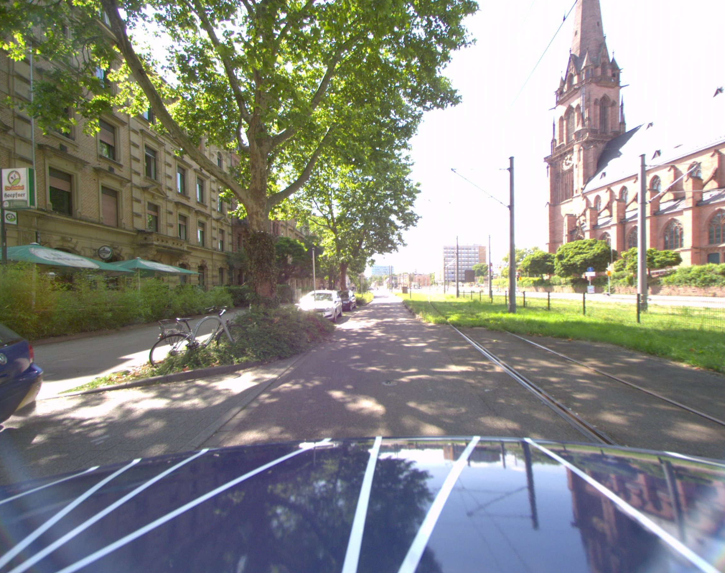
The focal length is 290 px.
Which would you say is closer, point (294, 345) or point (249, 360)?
point (249, 360)

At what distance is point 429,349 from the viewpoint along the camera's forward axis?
7520 mm

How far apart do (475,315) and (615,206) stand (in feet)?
172

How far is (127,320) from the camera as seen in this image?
37.2ft

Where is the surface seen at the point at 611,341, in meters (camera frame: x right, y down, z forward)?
(6.27, 1.38, 6.86)

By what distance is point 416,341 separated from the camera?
28.4ft

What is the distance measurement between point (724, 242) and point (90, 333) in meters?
61.1

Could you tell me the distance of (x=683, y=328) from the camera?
8478 millimetres

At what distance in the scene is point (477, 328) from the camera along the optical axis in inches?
402

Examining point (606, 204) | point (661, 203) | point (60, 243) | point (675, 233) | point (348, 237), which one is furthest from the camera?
point (606, 204)

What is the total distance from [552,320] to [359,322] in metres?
8.46

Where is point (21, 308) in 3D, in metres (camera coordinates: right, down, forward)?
(-9.20, 0.60, 8.43)

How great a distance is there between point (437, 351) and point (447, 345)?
80 cm

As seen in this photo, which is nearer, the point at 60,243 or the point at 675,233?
the point at 60,243

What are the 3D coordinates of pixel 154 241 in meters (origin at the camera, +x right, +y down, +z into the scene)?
(-12.94, -2.81, 19.04)

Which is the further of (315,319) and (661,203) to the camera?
(661,203)

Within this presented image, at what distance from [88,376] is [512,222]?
15.2m

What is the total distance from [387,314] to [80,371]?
1346 cm

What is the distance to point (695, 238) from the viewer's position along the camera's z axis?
36.8 m

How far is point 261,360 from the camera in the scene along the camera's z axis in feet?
20.0

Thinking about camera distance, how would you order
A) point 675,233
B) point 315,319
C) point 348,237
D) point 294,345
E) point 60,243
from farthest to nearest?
point 675,233 → point 348,237 → point 60,243 → point 315,319 → point 294,345

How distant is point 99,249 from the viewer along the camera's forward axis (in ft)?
54.9

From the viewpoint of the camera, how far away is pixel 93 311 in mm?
10090
